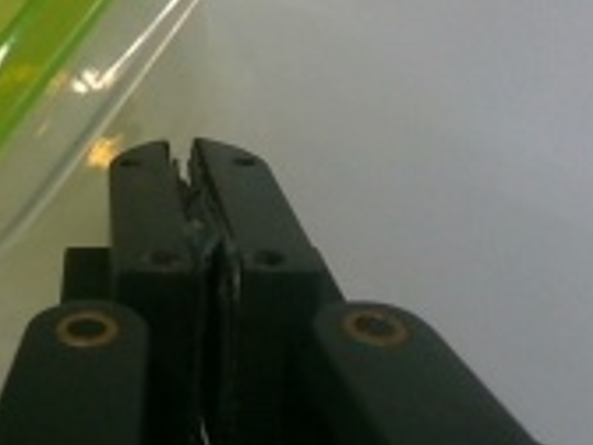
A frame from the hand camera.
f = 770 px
- I'd like the distance from the camera to the surface at (245, 210). Use cm.
- 8.8 cm
- In three-dimensional space, how far apart are the surface at (294, 390) and the surface at (245, 210)? Use cm.
- 2.2 cm
- I wonder if the surface at (68, 397) is further away from the camera than the surface at (114, 107). Write 1 for yes and 0 for no.
- 0
- i need the depth for the surface at (270, 439)
Use cm.
- 8.0 cm
